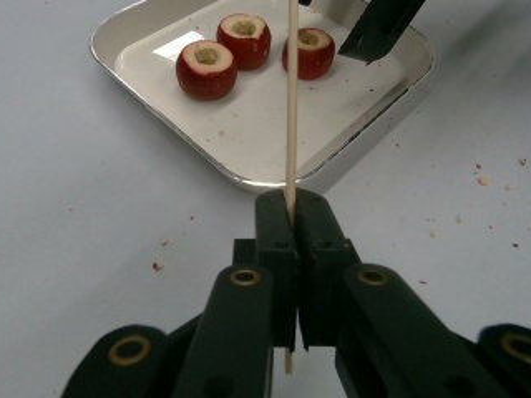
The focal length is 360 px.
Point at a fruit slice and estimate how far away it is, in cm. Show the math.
Pixel: (204, 63)
Edges: (176, 70), (236, 70)
Size in the image = 236 − 176 = 60 px
True size ≈ 3.0 cm
Distance = focal length × true size ÷ size in the image = 360 × 3.0 ÷ 60 = 18.0 cm
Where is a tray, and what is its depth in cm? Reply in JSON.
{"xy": [231, 128], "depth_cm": 18.3}
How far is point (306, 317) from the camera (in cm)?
8.0
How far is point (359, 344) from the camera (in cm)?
6.6
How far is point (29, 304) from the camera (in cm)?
13.7
